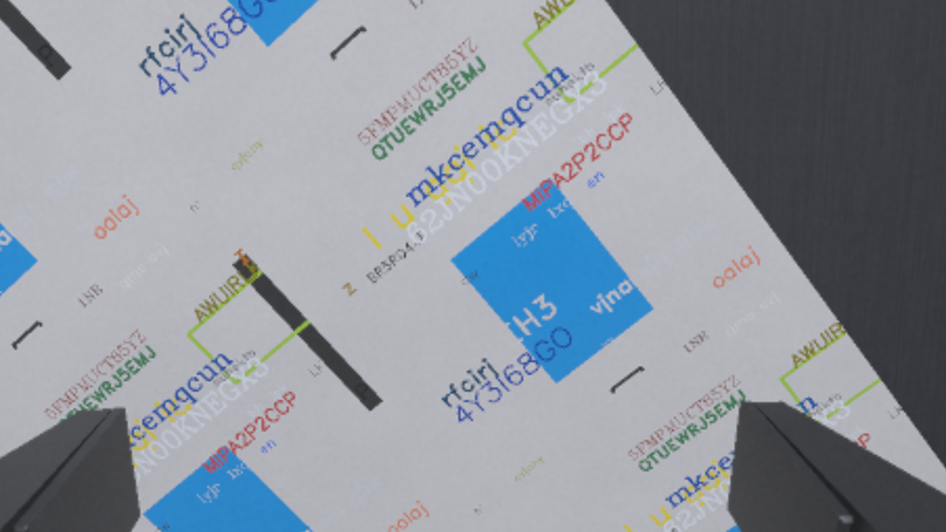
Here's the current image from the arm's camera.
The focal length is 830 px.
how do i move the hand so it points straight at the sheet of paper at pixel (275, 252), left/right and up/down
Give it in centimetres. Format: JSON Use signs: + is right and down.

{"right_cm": -3.3, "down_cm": -1.3}

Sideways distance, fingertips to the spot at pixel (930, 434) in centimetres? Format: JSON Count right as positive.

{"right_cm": 11.4}

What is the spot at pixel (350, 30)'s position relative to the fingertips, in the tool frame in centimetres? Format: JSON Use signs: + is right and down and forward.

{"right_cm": -1.6, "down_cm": -5.7, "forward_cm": 6.7}

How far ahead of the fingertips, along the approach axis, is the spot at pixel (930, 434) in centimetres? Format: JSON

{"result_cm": 6.6}

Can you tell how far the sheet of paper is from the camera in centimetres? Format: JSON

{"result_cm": 17.4}

